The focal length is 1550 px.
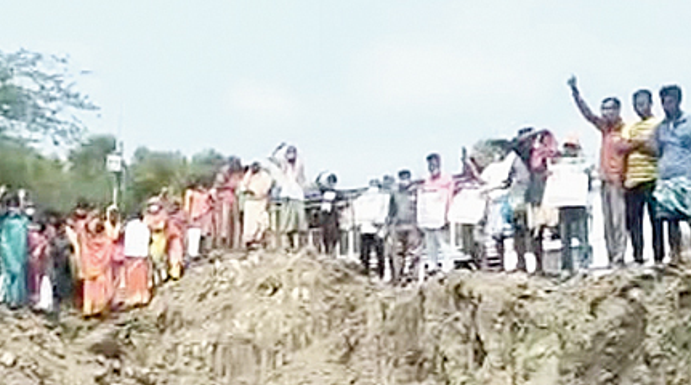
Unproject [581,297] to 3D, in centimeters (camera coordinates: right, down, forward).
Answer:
(166, 74, 1107)

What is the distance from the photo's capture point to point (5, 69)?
3269cm

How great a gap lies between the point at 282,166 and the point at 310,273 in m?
2.25

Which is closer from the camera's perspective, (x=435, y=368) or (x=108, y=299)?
(x=435, y=368)

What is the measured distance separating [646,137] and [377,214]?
18.5ft

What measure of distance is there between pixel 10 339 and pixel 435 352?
3845mm

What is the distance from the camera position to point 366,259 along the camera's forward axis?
1663cm

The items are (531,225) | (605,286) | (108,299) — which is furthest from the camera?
(108,299)

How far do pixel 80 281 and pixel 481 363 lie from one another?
5823mm

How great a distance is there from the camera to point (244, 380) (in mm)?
14720

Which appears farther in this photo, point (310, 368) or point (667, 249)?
point (310, 368)

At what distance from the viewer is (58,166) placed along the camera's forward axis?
35.0 m

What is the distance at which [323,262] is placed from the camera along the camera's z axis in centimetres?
1568

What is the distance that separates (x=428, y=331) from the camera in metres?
12.6

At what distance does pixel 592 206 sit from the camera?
12370 mm

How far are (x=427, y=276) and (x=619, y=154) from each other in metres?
3.39

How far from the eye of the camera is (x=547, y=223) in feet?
42.5

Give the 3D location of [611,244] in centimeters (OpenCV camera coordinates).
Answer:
(197, 39, 1171)

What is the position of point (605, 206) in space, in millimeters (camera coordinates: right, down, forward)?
(1913, 102, 11632)

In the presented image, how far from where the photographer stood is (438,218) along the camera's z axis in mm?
14637

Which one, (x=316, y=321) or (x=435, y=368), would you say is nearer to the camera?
(x=435, y=368)

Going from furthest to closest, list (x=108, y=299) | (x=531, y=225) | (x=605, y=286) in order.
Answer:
1. (x=108, y=299)
2. (x=531, y=225)
3. (x=605, y=286)

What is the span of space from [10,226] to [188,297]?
6.73 ft
